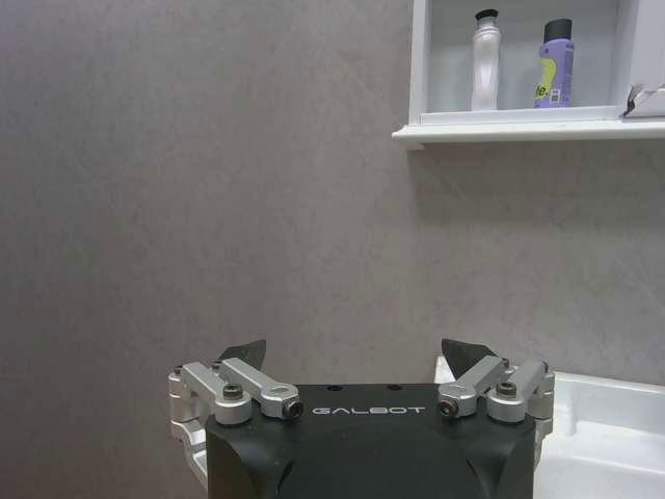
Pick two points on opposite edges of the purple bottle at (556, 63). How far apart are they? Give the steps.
Physical size ≈ 4.0 cm
Opposite edges: (541, 62), (572, 64)
Apparent size = sqrt((572 - 541)^2 + (64 - 62)^2) = 31 px
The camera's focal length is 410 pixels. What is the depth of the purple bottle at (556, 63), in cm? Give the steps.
Distance = focal length * physical size / apparent size = 410 * 4.0 / 31 = 52.9 cm
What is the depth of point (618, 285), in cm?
63.0
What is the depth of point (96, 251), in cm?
99.5
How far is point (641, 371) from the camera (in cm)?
63.5
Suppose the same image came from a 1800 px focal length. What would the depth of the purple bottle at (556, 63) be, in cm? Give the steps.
Distance = focal length * physical size / apparent size = 1800 * 4.0 / 31 = 232.3 cm
